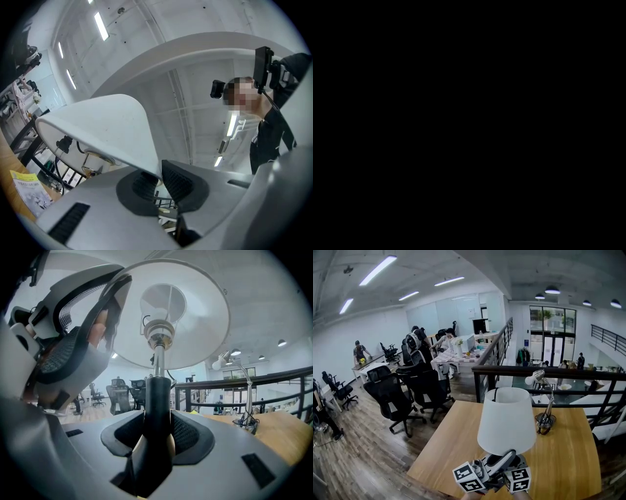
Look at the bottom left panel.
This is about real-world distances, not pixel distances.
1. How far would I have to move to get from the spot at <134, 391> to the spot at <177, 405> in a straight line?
84 centimeters
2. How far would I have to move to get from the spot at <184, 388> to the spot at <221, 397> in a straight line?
684 centimeters
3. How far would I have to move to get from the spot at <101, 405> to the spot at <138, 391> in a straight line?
313 centimeters
